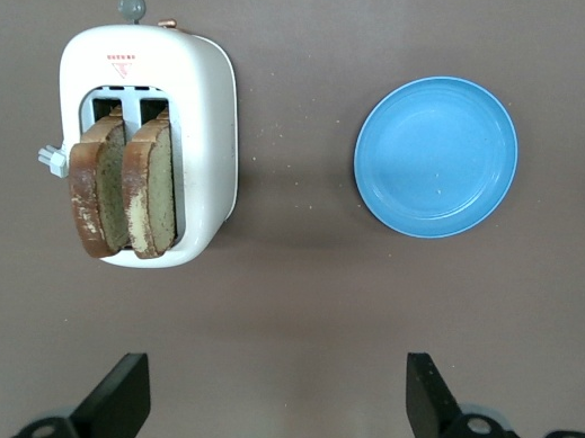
After a horizontal flip (left swapped with right), which half of the image would the blue plate @ (x=436, y=150) be in, right or left? -> Left.
To retreat from the blue plate @ (x=436, y=150), should a gripper at the image's centre head left or right in the picture? -> Left.
